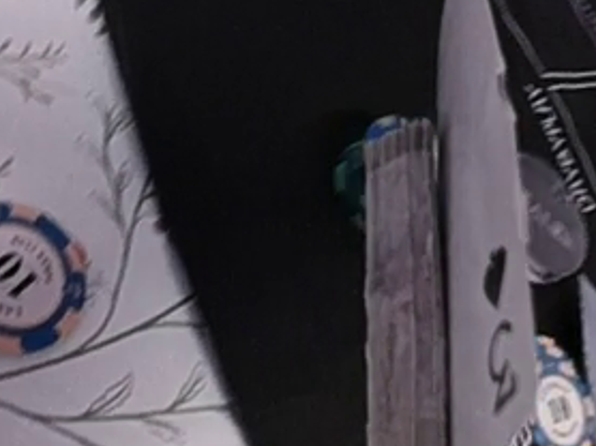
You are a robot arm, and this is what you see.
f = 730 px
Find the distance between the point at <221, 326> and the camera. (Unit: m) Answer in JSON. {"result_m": 0.209}
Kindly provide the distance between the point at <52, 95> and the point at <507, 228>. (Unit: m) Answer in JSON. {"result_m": 0.169}
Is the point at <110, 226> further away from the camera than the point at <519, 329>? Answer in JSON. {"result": true}
